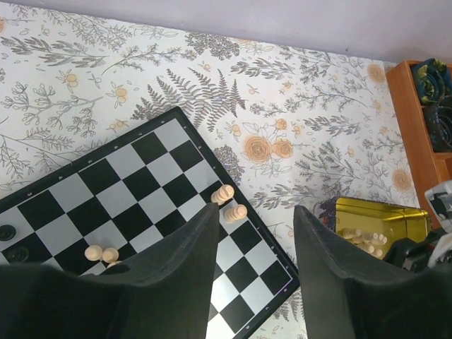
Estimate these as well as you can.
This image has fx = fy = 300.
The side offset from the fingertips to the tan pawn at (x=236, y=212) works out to 1.0 inches left.
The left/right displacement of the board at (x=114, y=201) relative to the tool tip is 6.4 inches left.
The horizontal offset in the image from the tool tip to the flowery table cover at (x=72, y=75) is 9.1 inches left.
